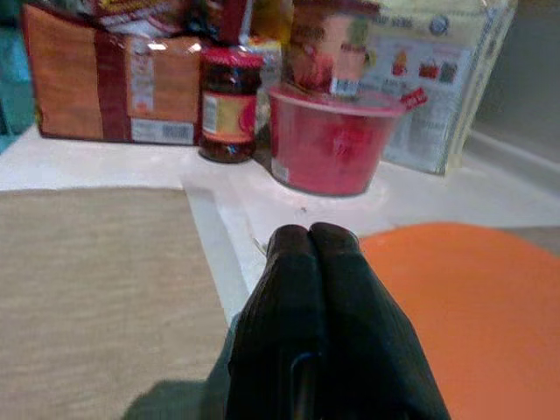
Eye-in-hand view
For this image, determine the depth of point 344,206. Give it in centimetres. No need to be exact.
32
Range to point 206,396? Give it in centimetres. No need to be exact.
14
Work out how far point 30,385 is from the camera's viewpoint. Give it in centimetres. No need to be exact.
14
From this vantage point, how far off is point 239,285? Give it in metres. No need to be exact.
0.21
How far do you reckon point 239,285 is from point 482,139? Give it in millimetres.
432
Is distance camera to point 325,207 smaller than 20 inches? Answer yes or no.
Yes.
